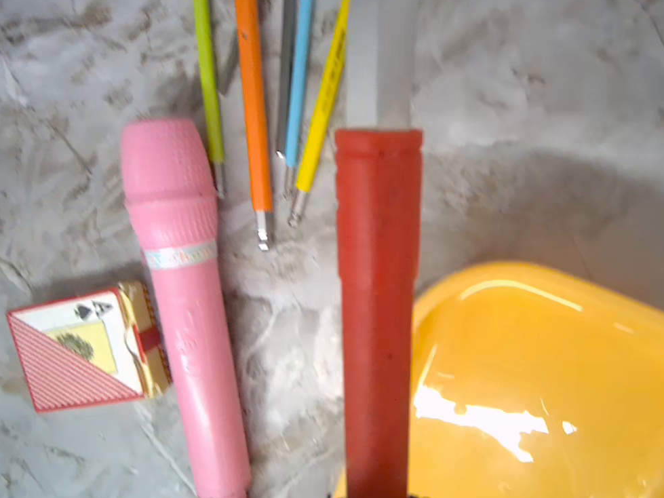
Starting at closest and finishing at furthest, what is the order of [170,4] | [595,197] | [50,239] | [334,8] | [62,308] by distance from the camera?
[595,197]
[334,8]
[170,4]
[62,308]
[50,239]

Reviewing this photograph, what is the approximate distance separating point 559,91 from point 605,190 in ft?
0.162

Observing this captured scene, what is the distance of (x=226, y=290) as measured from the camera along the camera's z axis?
0.924 feet

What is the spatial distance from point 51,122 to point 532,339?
30.8 cm

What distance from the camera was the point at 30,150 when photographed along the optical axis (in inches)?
12.28

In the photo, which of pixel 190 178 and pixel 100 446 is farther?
pixel 100 446

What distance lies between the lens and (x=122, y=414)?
1.050 feet

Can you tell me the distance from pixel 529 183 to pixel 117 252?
247 mm

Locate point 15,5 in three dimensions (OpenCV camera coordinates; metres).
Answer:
(-0.187, -0.135, 0.301)

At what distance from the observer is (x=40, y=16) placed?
0.971ft

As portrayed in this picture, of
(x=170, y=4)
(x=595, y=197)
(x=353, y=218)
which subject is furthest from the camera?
(x=170, y=4)

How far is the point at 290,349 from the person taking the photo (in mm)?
273

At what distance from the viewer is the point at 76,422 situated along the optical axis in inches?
13.15

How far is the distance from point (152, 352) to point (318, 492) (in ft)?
0.424

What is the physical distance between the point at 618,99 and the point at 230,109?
0.199 meters

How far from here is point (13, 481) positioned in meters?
0.362

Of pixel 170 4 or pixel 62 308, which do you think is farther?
pixel 62 308

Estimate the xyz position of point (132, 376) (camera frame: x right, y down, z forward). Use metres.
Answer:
(-0.117, 0.072, 0.286)

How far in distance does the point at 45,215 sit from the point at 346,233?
0.995 feet

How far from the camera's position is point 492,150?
22.3 centimetres

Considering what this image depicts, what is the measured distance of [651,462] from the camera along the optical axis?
0.698 ft

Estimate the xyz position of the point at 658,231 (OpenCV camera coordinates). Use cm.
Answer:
(15.6, -0.8, 20.2)

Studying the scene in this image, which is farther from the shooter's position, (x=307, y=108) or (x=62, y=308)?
(x=62, y=308)
